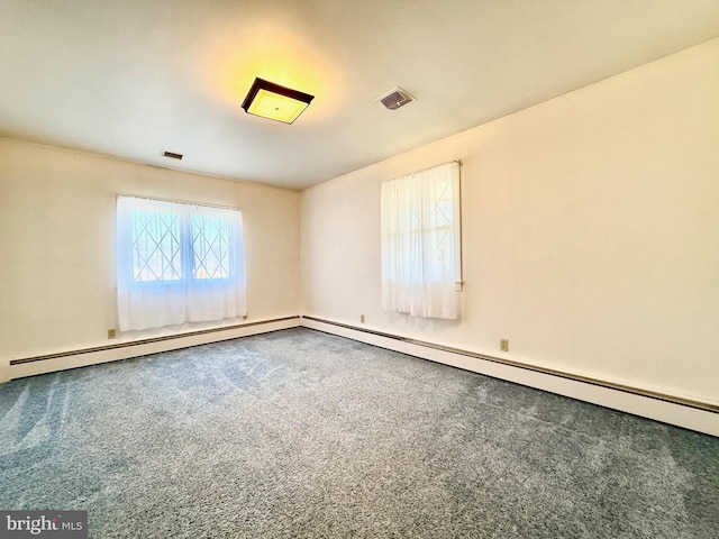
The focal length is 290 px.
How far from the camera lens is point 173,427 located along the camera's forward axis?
2055 millimetres

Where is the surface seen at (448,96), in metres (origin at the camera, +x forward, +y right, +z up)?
(2.46, 0.76, 1.48)

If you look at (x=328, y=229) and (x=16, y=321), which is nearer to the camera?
(x=16, y=321)

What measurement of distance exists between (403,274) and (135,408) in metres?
2.91

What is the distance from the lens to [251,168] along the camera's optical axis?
4.20 metres

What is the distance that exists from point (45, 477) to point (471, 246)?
3.54m

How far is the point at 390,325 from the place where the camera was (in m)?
3.96

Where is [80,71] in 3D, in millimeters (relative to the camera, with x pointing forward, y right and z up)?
(2059, -1996, 1418)

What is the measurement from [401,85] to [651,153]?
192 centimetres

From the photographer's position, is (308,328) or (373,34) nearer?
(373,34)

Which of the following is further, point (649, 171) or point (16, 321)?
point (16, 321)

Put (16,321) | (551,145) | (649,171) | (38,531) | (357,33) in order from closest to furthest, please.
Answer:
(38,531) → (357,33) → (649,171) → (551,145) → (16,321)

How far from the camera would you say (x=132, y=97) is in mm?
2381

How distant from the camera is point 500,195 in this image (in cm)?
289

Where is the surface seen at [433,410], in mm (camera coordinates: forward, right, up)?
(2248, 575, -1101)

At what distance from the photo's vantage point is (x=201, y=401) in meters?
2.45

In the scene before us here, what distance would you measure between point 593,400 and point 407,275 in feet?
6.74

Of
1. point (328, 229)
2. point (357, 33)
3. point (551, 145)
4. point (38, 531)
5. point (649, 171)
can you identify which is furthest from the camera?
point (328, 229)

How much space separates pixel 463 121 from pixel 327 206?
2.61m

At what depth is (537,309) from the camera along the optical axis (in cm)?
266

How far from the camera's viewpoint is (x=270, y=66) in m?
2.04

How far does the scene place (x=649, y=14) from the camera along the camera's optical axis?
5.48 feet

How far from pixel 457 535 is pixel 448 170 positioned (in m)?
3.05
